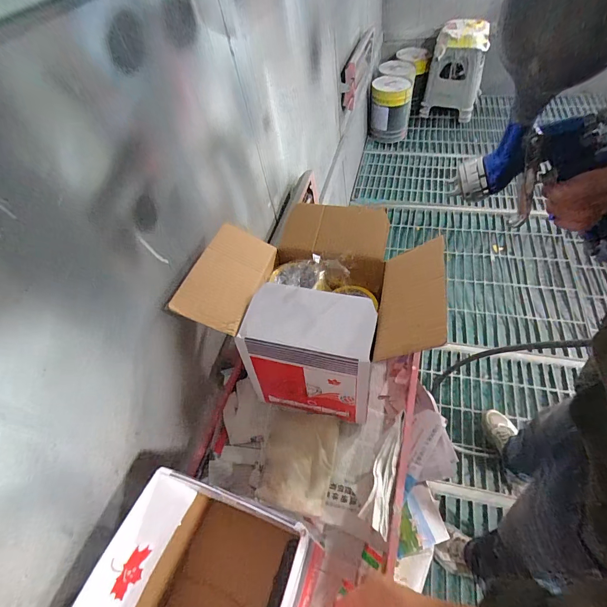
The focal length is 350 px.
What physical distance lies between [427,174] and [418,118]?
0.564 metres

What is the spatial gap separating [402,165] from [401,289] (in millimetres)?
1881

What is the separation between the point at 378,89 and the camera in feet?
6.610

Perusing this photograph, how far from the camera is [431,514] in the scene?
0.706 m

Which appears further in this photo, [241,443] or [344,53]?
[344,53]

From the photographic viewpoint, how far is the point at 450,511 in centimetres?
112.8

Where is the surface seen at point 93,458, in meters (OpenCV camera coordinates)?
(-0.262, 0.194, 0.449)

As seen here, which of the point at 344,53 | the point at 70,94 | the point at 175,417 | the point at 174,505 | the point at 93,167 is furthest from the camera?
the point at 344,53

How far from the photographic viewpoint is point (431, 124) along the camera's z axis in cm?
234.5

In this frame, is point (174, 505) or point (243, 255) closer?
point (174, 505)

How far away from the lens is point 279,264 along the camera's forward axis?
65.1cm

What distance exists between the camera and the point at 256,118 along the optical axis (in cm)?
85.2

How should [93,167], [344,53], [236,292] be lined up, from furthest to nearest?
[344,53] → [236,292] → [93,167]

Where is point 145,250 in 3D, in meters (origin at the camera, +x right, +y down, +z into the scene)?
(-0.221, -0.074, 0.499)

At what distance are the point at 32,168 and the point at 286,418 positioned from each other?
49.2 centimetres

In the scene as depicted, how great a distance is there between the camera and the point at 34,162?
0.350m

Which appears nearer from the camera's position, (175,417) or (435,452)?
(175,417)

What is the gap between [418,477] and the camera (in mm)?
753

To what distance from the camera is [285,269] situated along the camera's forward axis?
0.636m

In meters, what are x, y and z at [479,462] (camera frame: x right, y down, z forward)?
(0.612, 0.554, 1.173)

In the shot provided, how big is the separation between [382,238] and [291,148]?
70.8 cm

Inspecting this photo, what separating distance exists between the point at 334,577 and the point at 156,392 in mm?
390

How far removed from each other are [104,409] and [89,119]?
0.352 meters
